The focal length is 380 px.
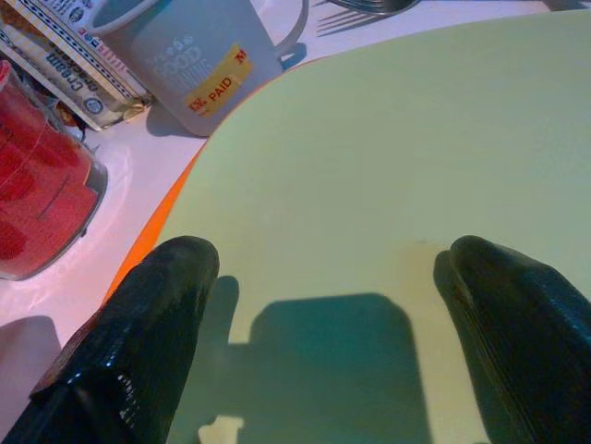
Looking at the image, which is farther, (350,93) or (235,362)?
(350,93)

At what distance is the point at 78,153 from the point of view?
0.259 metres

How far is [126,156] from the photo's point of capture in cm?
28.5

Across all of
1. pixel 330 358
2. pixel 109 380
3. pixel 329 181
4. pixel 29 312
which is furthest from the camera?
pixel 29 312

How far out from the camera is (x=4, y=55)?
0.913 feet

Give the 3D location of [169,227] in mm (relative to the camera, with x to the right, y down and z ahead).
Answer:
(-56, 2, 161)

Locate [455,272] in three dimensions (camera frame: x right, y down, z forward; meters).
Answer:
(0.039, 0.013, 0.093)

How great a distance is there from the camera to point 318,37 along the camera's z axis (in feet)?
0.783

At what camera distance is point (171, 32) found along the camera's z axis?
178 millimetres

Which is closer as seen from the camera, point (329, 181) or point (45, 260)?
point (329, 181)

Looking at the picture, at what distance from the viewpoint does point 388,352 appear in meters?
0.099

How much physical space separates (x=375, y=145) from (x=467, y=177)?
35mm

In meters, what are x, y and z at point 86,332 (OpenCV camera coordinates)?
(-0.036, 0.019, 0.062)

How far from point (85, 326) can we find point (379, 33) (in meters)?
0.210

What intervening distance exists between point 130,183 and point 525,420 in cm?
26.0

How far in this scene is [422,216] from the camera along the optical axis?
116 millimetres

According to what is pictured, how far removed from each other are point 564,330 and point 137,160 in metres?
0.276

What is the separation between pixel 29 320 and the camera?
0.227 m

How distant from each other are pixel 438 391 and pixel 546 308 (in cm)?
3.7

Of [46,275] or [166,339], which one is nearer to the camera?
[166,339]

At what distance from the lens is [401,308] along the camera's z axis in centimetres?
10.4

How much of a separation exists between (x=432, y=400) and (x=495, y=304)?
3.0 centimetres

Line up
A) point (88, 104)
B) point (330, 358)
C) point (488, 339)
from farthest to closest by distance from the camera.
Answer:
point (88, 104), point (330, 358), point (488, 339)
